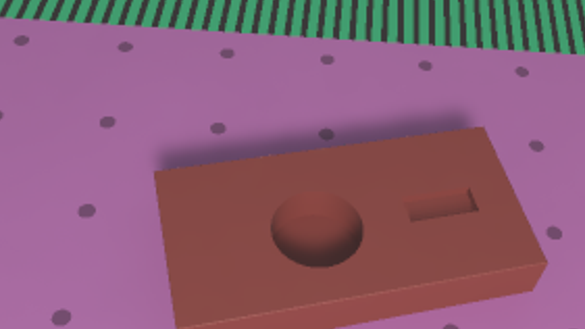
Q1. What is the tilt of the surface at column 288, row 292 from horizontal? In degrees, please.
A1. 0°

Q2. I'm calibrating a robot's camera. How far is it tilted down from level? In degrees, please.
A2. 51°

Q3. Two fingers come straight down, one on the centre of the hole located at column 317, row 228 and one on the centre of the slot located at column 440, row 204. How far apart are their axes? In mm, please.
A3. 60 mm

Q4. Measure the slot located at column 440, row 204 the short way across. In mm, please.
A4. 14 mm

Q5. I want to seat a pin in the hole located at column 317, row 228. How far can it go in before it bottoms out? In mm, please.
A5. 19 mm

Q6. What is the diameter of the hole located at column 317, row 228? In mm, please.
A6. 42 mm

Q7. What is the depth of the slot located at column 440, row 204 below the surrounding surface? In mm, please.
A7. 5 mm

